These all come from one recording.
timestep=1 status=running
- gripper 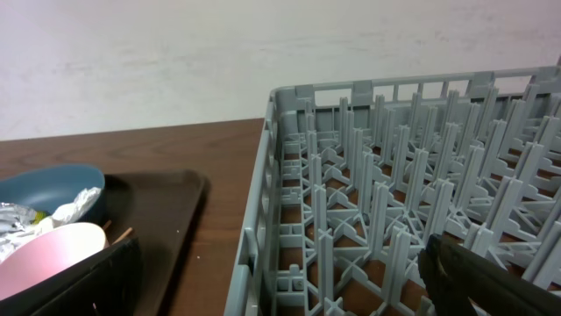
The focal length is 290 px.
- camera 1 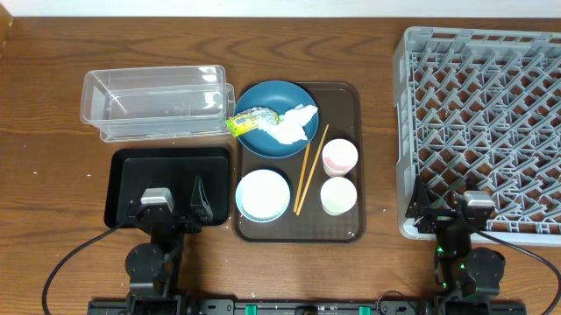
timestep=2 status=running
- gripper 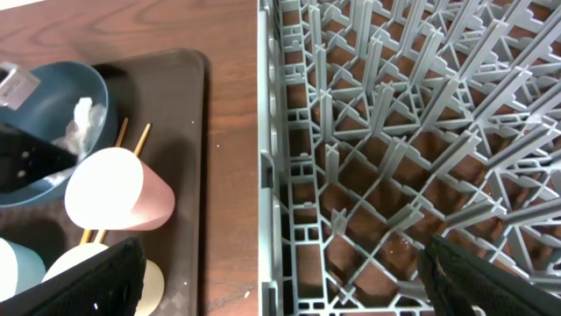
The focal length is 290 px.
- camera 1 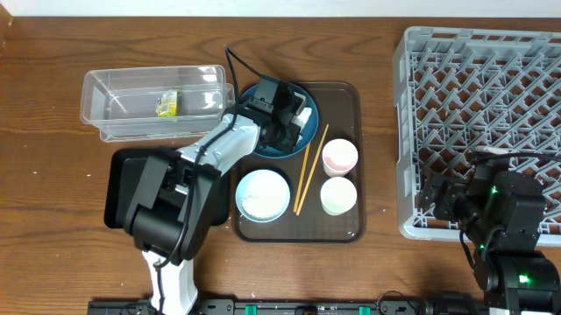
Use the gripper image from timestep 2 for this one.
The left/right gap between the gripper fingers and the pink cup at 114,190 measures 14.7 centimetres to the left.
